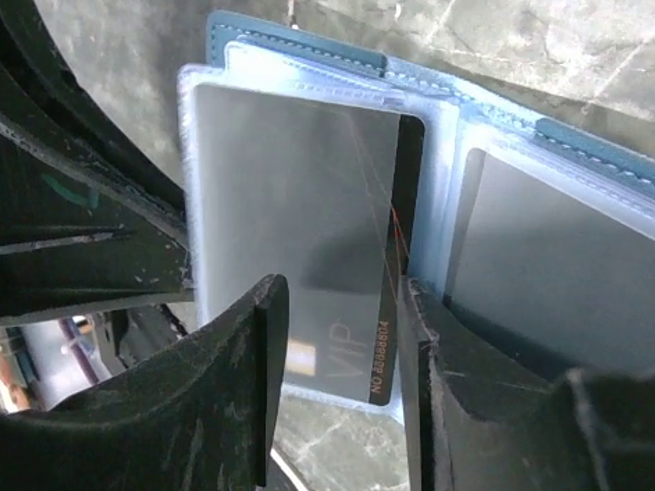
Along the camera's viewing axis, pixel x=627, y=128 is 10.0 centimetres out.
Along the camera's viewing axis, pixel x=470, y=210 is 11.9 centimetres out.
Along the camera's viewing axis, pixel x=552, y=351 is 11.5 centimetres out.
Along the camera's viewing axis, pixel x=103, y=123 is 18.7 centimetres out.
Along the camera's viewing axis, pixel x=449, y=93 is 12.5 centimetres out.
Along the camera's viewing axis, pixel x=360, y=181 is 13.4 centimetres out.
